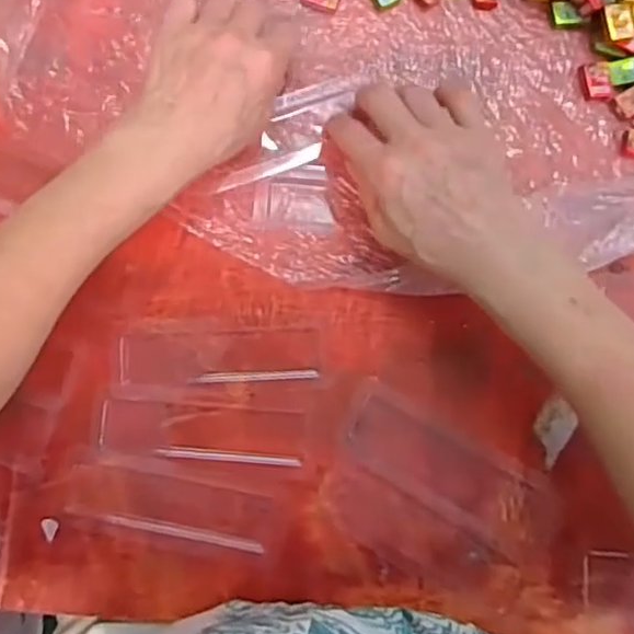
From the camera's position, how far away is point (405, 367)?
0.459 metres

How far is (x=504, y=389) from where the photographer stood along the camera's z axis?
1.543 feet

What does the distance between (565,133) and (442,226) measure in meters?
0.152

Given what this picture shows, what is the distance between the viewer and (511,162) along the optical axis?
46.7cm

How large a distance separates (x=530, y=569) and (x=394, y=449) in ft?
0.342

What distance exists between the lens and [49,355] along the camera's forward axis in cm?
42.8

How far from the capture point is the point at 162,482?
45.0 centimetres

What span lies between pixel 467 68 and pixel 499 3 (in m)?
0.054

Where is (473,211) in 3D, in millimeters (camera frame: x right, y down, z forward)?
(85, -62, 381)

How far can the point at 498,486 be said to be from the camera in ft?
1.535

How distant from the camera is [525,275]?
1.238 feet

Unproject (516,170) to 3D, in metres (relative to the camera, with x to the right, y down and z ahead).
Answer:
(0.134, -0.105, 0.467)

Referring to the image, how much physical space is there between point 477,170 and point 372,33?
0.461 feet

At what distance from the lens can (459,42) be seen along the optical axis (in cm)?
45.7

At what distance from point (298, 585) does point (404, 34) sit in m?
0.358

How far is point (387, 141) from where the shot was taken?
392 millimetres

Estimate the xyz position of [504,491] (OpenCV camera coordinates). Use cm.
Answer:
(11.2, 9.7, 46.8)

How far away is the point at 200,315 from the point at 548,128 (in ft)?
0.870
